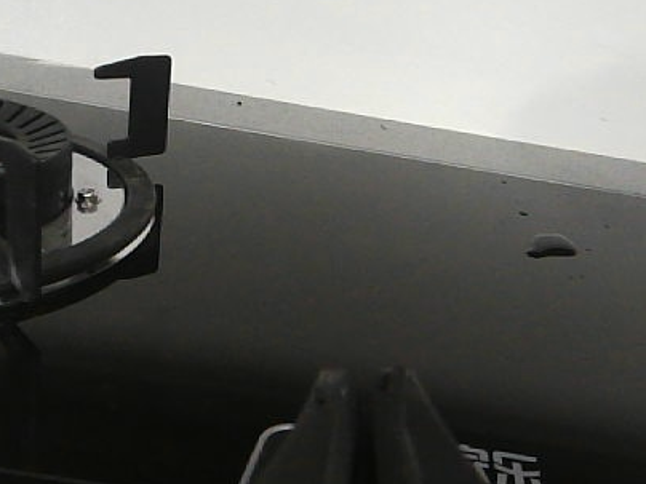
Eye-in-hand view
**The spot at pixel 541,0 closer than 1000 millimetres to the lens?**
Yes

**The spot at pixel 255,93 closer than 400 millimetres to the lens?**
No

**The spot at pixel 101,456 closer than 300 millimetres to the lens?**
Yes

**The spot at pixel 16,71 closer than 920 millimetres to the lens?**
Yes

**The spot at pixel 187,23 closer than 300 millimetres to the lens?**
No

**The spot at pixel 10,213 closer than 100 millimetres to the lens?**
No

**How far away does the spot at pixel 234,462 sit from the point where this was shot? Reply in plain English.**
Measured from the camera, the spot at pixel 234,462 is 230 millimetres away.

